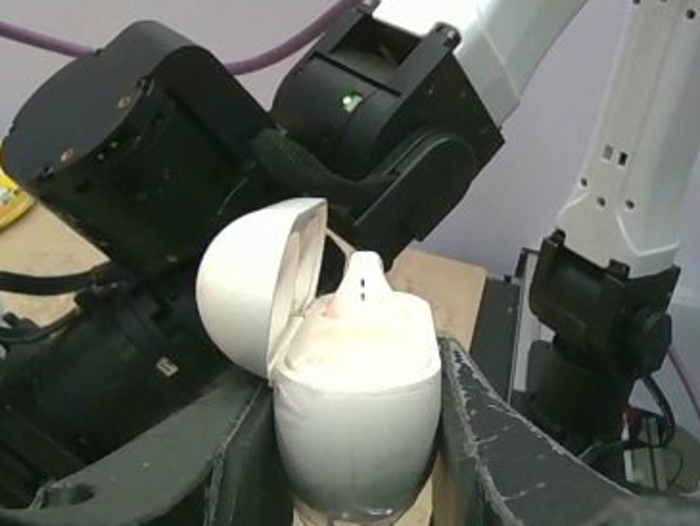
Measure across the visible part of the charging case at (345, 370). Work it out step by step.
Real span ≈ 4.9 cm
Opposite edges: (259, 210), (415, 498)
Apparent span = √((415 − 259)² + (498 − 210)²) = 328 px
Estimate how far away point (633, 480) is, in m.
0.494
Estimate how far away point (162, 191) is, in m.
0.222
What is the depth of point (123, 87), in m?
0.213
